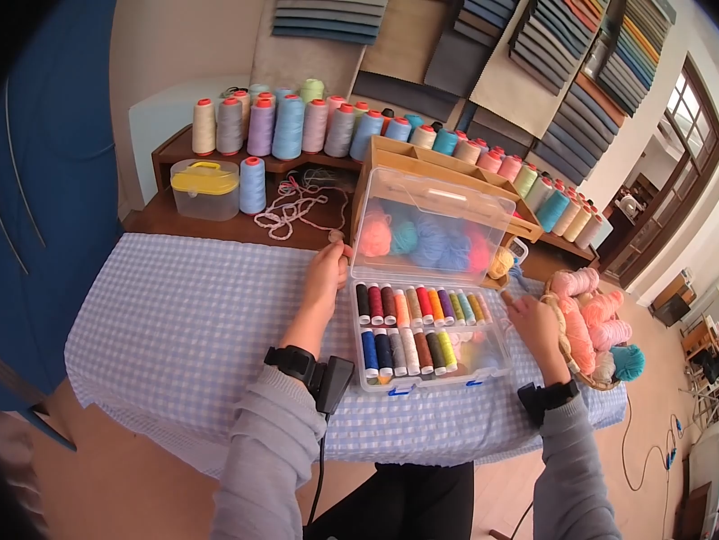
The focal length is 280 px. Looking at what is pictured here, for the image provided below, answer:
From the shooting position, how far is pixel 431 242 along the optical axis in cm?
45.4

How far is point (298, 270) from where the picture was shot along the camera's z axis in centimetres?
43.4

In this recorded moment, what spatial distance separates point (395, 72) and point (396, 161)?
23.2 centimetres

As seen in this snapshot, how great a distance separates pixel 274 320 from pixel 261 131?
1.104 ft

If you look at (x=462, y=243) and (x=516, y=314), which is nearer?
(x=516, y=314)

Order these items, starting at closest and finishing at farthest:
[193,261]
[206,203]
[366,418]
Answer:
1. [366,418]
2. [193,261]
3. [206,203]

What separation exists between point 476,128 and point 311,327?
0.590 metres

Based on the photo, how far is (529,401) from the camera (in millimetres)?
337

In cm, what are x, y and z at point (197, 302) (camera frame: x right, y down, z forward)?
(-23.9, 4.6, 35.5)

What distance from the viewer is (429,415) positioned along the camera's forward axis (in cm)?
32.6

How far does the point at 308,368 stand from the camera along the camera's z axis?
294mm

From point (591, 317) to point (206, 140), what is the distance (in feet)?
2.712

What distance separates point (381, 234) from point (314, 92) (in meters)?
0.320

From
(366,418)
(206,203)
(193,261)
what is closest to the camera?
(366,418)

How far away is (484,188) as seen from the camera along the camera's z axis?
1.522 feet

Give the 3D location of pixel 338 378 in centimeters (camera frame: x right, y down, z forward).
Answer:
(-2.6, 12.4, 30.1)

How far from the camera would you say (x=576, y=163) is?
1.820 feet

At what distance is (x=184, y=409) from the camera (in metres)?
0.256

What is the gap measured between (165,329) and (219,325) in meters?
0.085

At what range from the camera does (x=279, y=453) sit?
0.219 metres

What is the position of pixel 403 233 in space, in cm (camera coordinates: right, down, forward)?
(7.3, -6.0, 45.5)

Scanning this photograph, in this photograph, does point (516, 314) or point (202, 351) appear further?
point (516, 314)

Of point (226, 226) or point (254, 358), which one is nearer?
point (254, 358)
